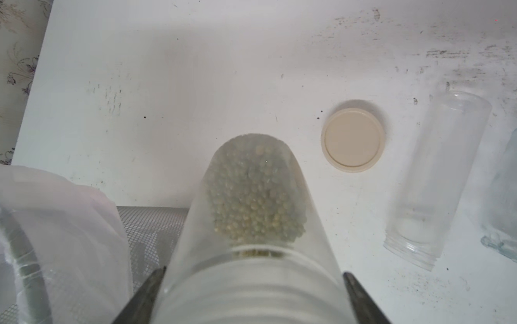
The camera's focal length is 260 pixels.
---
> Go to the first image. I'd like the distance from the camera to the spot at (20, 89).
That's 629 mm.
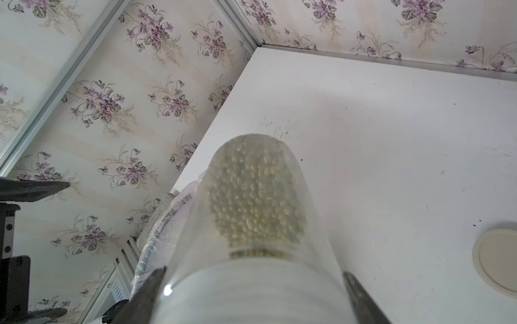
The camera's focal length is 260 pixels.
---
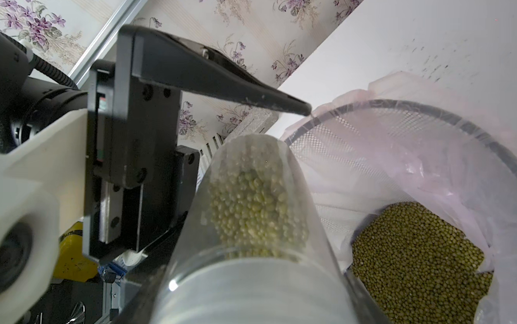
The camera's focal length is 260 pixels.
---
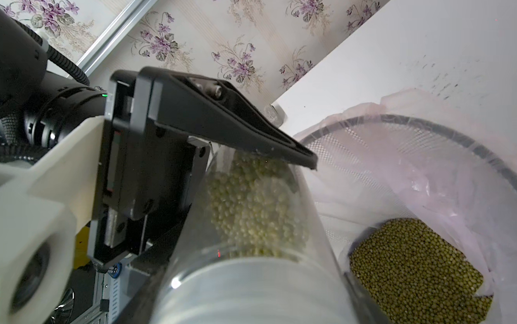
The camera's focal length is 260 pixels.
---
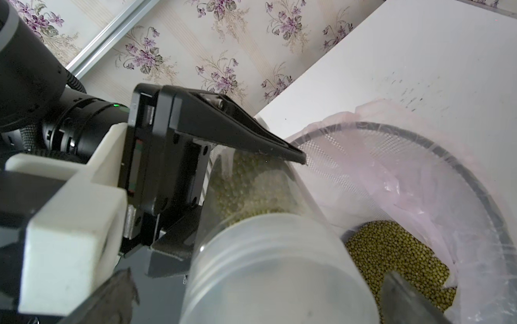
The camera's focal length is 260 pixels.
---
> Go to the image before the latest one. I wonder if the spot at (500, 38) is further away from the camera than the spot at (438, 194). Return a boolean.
True
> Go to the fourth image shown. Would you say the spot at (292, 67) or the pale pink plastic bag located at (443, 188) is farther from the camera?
Probably the spot at (292, 67).
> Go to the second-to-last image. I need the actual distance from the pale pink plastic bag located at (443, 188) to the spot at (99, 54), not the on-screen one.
Approximately 625 mm.
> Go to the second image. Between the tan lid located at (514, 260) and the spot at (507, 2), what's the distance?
Straight line: 359 mm.
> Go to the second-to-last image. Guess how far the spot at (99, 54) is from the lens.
527 mm or so.
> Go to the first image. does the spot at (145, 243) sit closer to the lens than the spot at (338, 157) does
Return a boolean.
True
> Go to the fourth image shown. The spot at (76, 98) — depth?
154 mm, roughly.
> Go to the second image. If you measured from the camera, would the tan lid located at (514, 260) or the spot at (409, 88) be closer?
The nearer one is the tan lid located at (514, 260).
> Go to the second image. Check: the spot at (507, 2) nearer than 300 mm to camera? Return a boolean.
False
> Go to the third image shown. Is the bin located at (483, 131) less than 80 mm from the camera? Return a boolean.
False
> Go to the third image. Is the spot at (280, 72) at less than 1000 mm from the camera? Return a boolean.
True
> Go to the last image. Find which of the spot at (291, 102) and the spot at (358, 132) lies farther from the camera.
Looks like the spot at (291, 102).
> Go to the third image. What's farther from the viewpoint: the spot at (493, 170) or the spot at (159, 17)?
I'd go with the spot at (159, 17).
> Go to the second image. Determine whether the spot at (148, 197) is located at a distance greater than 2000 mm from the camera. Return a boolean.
False
